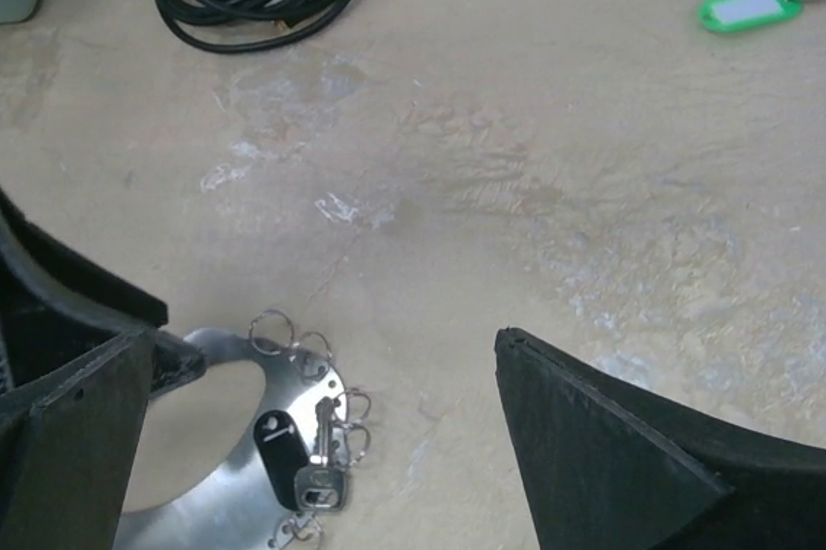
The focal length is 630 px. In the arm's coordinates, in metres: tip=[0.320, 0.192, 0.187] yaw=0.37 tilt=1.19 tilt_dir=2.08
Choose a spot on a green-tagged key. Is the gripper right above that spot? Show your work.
Green-tagged key: pixel (754, 7)
Going straight down, the gripper lands at: (440, 394)
Gap right in the image ≈ 0.166 m
Gap up in the image ≈ 0.177 m
Image right, in the arm's axes = (cos(yaw), sin(yaw)) = (cos(0.37), sin(0.37)) = (0.932, 0.362)
Image up, in the arm's axes = (-sin(yaw), cos(yaw)) = (-0.362, 0.932)
Move = gap right · image right + gap up · image up = 0.166 · (0.932, 0.362) + 0.177 · (-0.362, 0.932) = (0.091, 0.225) m
Target = tip + move = (0.320, 0.192) + (0.091, 0.225) = (0.411, 0.417) m
Distance to move = √(0.091² + 0.225²) = 0.243 m
Lined up (within 0.02 m)? 0.243 ≥ 0.02, so no
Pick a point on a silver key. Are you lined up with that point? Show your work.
Silver key: pixel (322, 476)
Going straight down, the gripper lands at: (440, 394)
Gap right in the image ≈ -0.056 m
Gap up in the image ≈ -0.037 m
Image right, in the arm's axes = (cos(yaw), sin(yaw)) = (cos(0.37), sin(0.37)) = (0.932, 0.362)
Image up, in the arm's axes = (-sin(yaw), cos(yaw)) = (-0.362, 0.932)
Move = gap right · image right + gap up · image up = -0.056 · (0.932, 0.362) + (-0.037) · (-0.362, 0.932) = (-0.039, -0.055) m
Target = tip + move = (0.320, 0.192) + (-0.039, -0.055) = (0.281, 0.137) m
Distance to move = √((-0.039)² + (-0.055)²) = 0.067 m
Lined up (within 0.02 m)? 0.067 ≥ 0.02, so no
